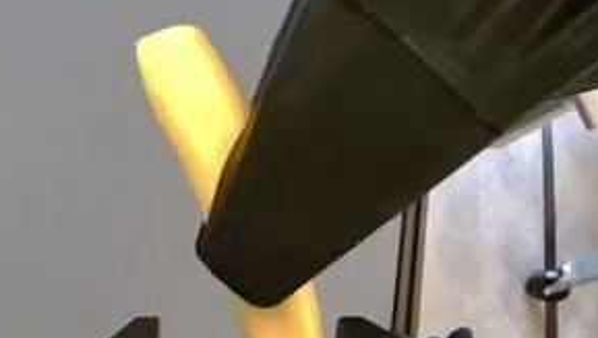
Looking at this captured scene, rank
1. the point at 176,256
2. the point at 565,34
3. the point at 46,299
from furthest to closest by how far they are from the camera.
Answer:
1. the point at 176,256
2. the point at 46,299
3. the point at 565,34

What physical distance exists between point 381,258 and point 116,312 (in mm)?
186

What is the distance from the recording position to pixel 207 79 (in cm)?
9.1

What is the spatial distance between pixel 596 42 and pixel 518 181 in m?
2.275

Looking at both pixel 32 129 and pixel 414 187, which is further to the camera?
pixel 32 129

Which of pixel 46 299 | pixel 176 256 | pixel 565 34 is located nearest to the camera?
pixel 565 34

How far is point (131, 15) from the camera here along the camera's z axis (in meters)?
0.320

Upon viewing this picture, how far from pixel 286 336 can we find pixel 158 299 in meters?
0.199

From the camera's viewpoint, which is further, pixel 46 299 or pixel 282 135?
pixel 46 299

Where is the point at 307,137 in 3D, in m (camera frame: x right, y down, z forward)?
(0.001, -0.004, 0.084)

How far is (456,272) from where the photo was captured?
1845 mm

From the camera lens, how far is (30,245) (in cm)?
24.7

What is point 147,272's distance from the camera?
283 millimetres

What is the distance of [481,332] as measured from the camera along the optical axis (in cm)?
184.4

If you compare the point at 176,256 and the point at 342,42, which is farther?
the point at 176,256

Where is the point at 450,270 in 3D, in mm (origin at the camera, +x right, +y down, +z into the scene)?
(385, 269, 1823)

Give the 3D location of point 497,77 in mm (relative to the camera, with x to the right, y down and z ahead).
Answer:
(21, -10, 80)

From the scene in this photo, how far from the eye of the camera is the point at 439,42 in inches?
3.12

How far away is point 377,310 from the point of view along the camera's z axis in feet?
1.274

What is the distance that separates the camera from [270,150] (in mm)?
85

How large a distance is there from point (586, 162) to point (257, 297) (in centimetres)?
278.0

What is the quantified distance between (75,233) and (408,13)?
0.215 meters

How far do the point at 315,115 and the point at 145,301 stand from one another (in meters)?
0.216
